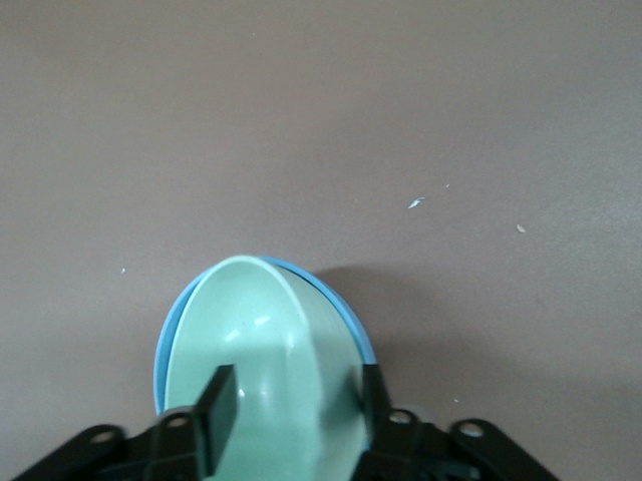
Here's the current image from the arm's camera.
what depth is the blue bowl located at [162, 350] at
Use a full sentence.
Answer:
The camera sees the blue bowl located at [162, 350] at a depth of 20.6 centimeters.
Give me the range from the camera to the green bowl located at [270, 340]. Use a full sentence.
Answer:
The distance from the camera to the green bowl located at [270, 340] is 19.4 centimeters.
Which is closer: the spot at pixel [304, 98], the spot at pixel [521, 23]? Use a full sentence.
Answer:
From the camera's viewpoint, the closer of the spot at pixel [304, 98] and the spot at pixel [521, 23] is the spot at pixel [521, 23].
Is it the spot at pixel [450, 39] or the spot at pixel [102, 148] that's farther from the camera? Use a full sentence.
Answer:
Out of the spot at pixel [450, 39] and the spot at pixel [102, 148], the one further from the camera is the spot at pixel [102, 148].
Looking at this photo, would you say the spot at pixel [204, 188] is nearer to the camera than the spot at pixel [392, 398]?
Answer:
nope
